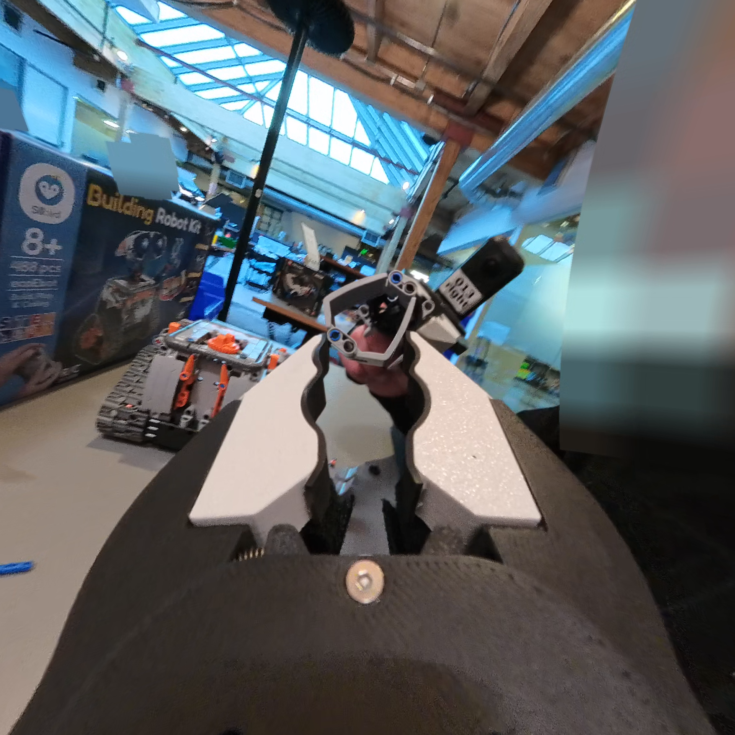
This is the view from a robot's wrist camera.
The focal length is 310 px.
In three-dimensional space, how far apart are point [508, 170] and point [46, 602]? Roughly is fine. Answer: 503 cm
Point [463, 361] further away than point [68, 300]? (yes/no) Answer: yes
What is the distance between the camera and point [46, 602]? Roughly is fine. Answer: 17 cm
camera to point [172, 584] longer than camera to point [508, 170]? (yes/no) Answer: no
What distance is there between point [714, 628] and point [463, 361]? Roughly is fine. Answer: 449 cm
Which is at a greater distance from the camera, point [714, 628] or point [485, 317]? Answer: point [485, 317]
